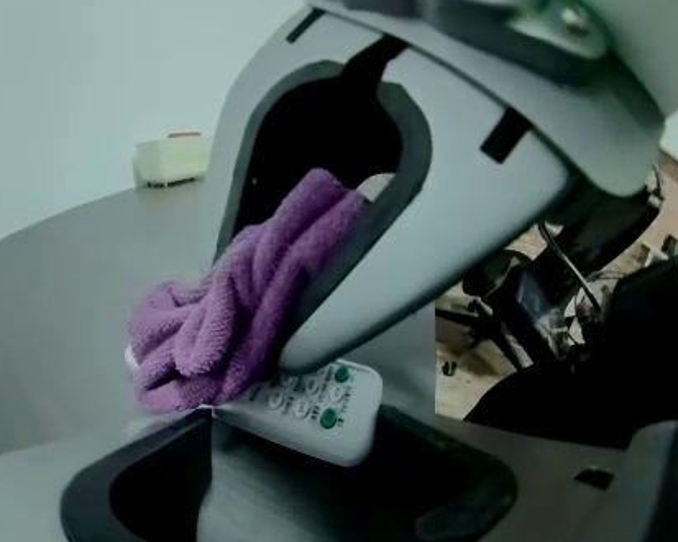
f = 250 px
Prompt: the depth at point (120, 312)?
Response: The estimated depth of point (120, 312) from the camera is 0.145 metres.

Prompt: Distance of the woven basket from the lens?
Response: No woven basket in view, so I can't say.

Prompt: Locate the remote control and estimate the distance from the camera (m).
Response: (314, 409), 0.065 metres

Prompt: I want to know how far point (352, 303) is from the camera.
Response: In this image, the depth of point (352, 303) is roughly 0.074 metres.

